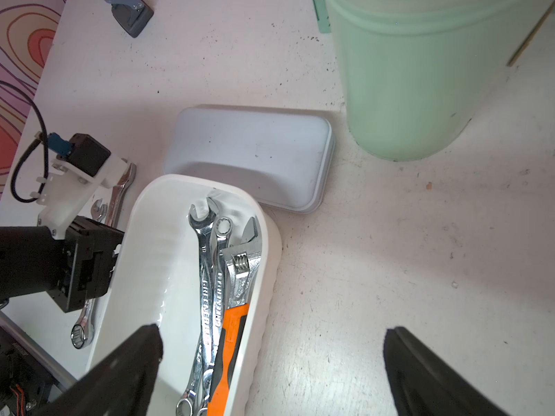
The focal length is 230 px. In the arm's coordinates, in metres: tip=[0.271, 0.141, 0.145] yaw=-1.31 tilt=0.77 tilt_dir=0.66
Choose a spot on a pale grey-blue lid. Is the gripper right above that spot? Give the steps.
Pale grey-blue lid: pixel (250, 155)
Where the gripper would land: (333, 299)
Gap right in the image ≈ -0.077 m
Gap up in the image ≈ 0.138 m
Image right, in the arm's axes = (cos(yaw), sin(yaw)) = (cos(-1.31), sin(-1.31)) = (0.258, -0.966)
Image up, in the arm's axes = (-sin(yaw), cos(yaw)) = (0.966, 0.258)
Move = gap right * image right + gap up * image up = -0.077 * (0.258, -0.966) + 0.138 * (0.966, 0.258) = (0.113, 0.110) m
Goal = tip + move = (0.271, 0.141) + (0.113, 0.110) = (0.384, 0.251) m
Distance to move = sqrt(0.113^2 + 0.110^2) = 0.158 m
Lined up (within 0.02 m)? 0.158 >= 0.02, so no
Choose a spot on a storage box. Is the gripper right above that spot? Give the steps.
Storage box: pixel (150, 252)
Where the gripper would land: (333, 299)
Gap right in the image ≈ -0.198 m
Gap up in the image ≈ 0.042 m
Image right, in the arm's axes = (cos(yaw), sin(yaw)) = (cos(-1.31), sin(-1.31)) = (0.258, -0.966)
Image up, in the arm's axes = (-sin(yaw), cos(yaw)) = (0.966, 0.258)
Move = gap right * image right + gap up * image up = -0.198 * (0.258, -0.966) + 0.042 * (0.966, 0.258) = (-0.011, 0.202) m
Goal = tip + move = (0.271, 0.141) + (-0.011, 0.202) = (0.260, 0.343) m
Distance to move = sqrt((-0.011)^2 + 0.202^2) = 0.202 m
Lined up (within 0.02 m)? 0.202 >= 0.02, so no
